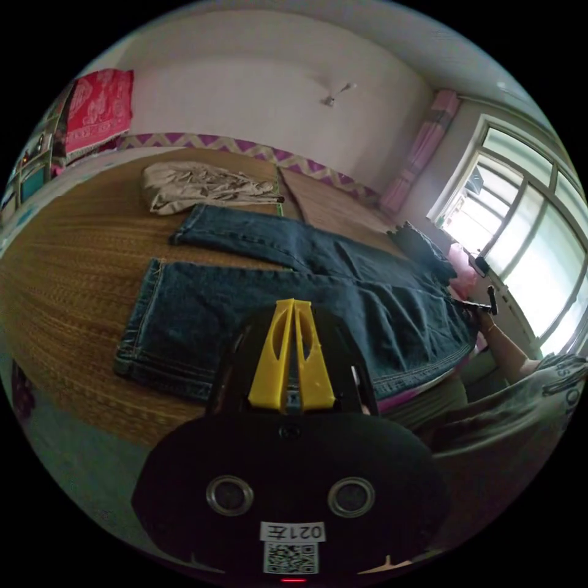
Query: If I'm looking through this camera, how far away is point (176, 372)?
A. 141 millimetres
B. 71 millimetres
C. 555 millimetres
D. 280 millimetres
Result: A
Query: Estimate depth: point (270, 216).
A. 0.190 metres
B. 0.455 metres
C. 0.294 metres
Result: B
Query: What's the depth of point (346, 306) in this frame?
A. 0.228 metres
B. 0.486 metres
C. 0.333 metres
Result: C
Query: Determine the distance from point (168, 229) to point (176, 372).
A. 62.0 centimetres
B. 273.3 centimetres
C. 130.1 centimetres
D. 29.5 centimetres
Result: D
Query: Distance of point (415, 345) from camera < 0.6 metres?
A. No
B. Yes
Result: B
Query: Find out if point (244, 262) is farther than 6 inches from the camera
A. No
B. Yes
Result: B
